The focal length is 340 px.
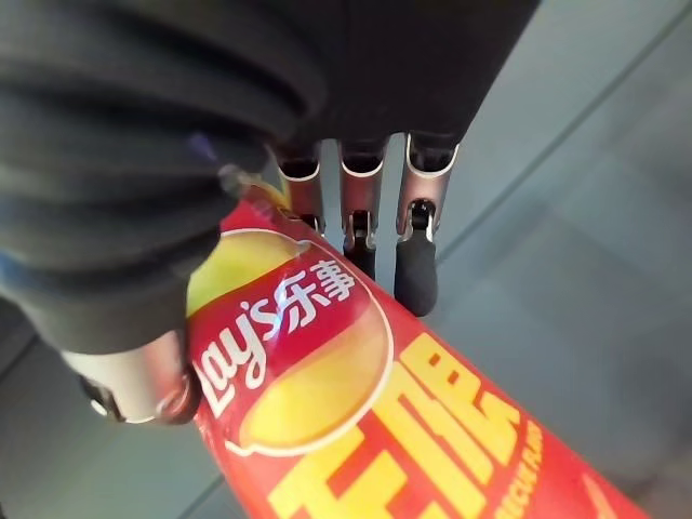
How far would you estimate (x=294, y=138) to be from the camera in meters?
0.08

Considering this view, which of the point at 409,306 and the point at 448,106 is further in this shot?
the point at 409,306

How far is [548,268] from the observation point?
0.27 m

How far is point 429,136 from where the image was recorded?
0.09m

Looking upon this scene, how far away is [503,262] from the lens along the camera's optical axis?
0.908 feet

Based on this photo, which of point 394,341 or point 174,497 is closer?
point 394,341

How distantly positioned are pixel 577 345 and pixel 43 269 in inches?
11.99

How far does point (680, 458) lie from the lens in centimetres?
20.8

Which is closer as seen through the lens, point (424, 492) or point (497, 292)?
point (424, 492)

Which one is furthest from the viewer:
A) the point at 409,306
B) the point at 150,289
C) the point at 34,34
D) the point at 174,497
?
the point at 174,497

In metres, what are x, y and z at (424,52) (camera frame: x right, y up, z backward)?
(0.017, 0.041, -0.062)

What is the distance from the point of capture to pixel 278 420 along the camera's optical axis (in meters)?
0.07

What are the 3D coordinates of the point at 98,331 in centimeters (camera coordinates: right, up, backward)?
(-4.2, -1.0, -6.3)

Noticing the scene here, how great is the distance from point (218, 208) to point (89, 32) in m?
0.03

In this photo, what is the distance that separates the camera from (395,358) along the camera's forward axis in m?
0.08

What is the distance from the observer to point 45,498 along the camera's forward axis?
0.35 meters

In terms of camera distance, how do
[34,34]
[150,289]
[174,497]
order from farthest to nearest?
[174,497] → [150,289] → [34,34]

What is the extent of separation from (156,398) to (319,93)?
76 millimetres

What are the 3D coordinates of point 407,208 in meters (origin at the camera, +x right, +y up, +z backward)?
(0.030, 0.026, -0.129)

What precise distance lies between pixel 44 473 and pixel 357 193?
1.481ft

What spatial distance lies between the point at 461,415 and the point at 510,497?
0.02m

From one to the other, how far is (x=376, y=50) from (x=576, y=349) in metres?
0.27

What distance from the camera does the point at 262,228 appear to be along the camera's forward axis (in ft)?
0.33
